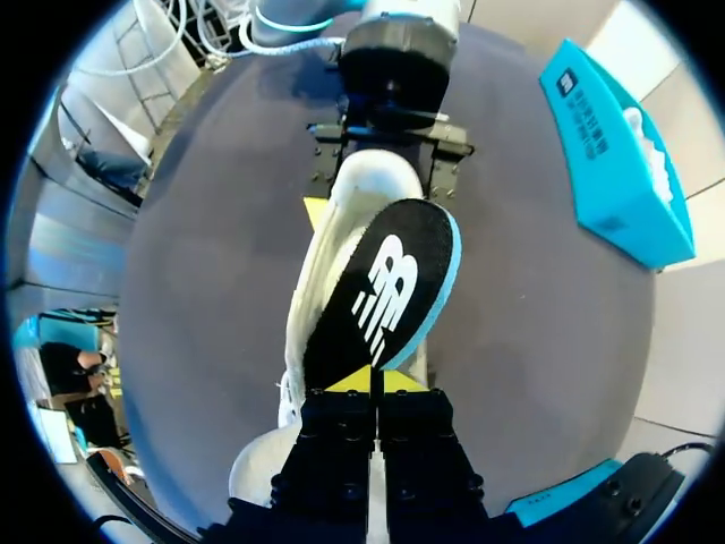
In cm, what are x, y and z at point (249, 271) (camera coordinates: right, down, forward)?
(-12.9, -0.8, 21.6)

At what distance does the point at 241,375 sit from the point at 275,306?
0.280 feet

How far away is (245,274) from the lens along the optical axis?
0.708 feet

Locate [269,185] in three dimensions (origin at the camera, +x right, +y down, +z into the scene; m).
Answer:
(-0.119, -0.103, 0.228)

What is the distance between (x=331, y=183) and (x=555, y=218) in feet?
0.888

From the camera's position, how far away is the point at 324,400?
0.267 ft

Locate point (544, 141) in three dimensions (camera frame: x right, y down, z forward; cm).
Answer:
(25.3, -21.0, 25.2)

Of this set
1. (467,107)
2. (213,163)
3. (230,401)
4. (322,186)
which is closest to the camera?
(322,186)

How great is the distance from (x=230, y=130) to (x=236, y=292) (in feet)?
0.755

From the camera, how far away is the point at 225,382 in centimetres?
20.1

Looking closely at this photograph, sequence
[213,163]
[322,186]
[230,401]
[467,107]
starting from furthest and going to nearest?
1. [467,107]
2. [213,163]
3. [230,401]
4. [322,186]

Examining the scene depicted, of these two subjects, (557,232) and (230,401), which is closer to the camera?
(230,401)

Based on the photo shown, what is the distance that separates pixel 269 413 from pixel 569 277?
379 millimetres

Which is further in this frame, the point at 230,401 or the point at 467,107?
the point at 467,107

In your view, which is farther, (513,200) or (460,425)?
(513,200)

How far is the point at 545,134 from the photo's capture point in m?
0.254

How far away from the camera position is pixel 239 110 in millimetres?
243

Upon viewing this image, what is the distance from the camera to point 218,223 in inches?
8.71

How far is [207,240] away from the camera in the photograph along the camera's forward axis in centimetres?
21.9

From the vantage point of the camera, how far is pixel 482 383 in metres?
0.211

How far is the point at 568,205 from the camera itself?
0.786ft

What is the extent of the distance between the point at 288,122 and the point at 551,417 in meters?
0.504

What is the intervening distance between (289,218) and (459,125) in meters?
0.236
